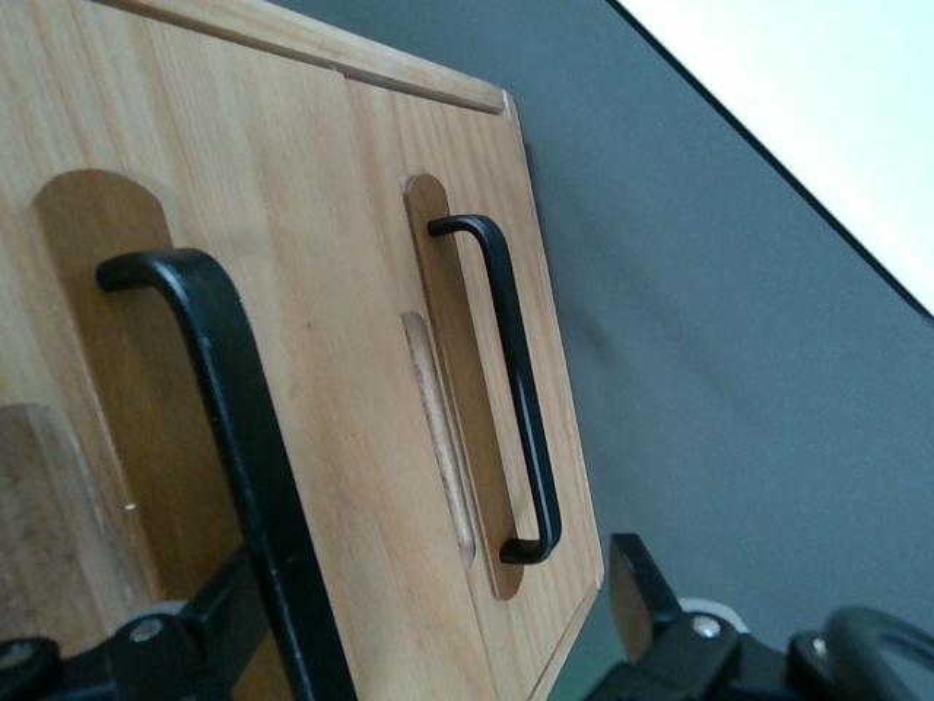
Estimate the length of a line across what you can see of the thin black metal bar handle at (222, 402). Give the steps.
Physical size: about 10.4 cm
Opposite edges: (151, 253), (345, 659)
Size in the image = sqrt((345 - 151)^2 + (659 - 253)^2) = 450 px
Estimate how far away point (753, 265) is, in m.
0.31
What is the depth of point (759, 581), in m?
0.35
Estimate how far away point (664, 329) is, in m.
0.34
